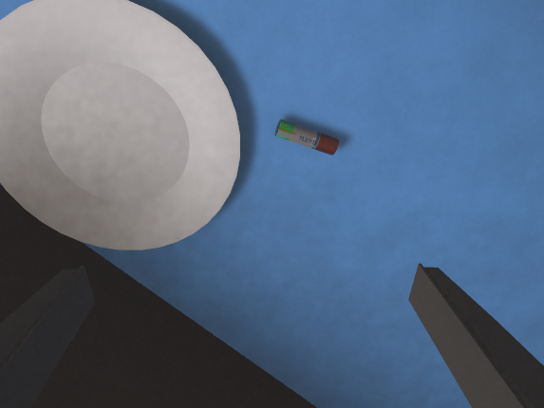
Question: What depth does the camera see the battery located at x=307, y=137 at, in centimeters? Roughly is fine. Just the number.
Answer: 33

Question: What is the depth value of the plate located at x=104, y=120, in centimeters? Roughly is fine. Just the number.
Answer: 32

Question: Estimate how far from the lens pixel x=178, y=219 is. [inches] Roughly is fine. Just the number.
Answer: 14

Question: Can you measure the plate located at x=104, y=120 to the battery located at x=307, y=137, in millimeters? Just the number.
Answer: 204

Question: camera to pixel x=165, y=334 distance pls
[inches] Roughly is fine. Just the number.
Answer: 28

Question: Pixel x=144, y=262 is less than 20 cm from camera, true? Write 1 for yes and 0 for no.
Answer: 0

